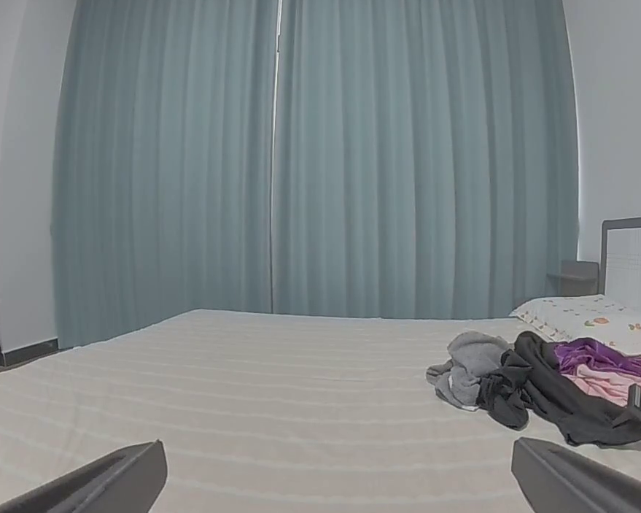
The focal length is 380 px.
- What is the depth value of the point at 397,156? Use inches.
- 76 in
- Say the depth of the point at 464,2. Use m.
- 1.84 m
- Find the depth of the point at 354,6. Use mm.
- 1946 mm
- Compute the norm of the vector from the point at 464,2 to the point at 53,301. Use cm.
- 327 cm
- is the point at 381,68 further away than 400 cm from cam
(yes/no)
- no
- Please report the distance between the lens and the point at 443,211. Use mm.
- 1910 mm
